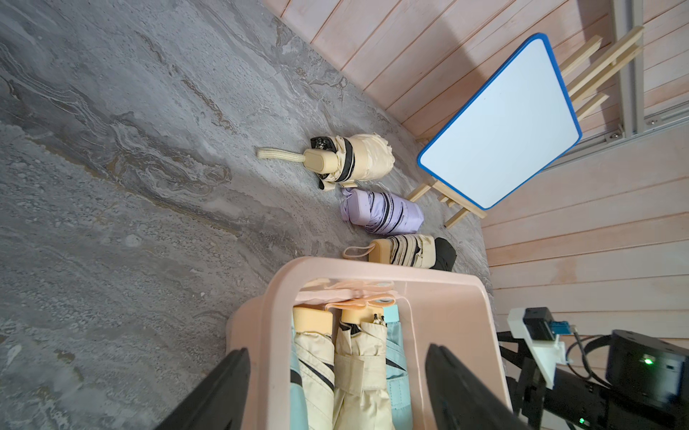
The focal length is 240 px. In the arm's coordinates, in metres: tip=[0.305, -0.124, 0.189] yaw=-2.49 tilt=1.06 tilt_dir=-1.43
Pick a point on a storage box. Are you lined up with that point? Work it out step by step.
Storage box: at (443, 305)
Going straight down, the gripper lands at: (212, 340)
Error right in the picture: about 0.247 m
Error up in the picture: about 0.033 m
Picture right, in the arm's axes = (cos(yaw), sin(yaw)) = (cos(-2.49), sin(-2.49)) = (-0.795, -0.606)
Picture up, in the arm's axes = (-sin(yaw), cos(yaw)) = (0.606, -0.795)
Move = error right * picture right + error up * picture up = 0.247 * (-0.795, -0.606) + 0.033 * (0.606, -0.795) = (-0.176, -0.176) m
New position = tip + move = (0.305, -0.124) + (-0.176, -0.176) = (0.129, -0.300) m
Length of the move = sqrt((-0.176)^2 + (-0.176)^2) = 0.249 m
Lined up (within 0.02 m)? 0.249 >= 0.02, so no
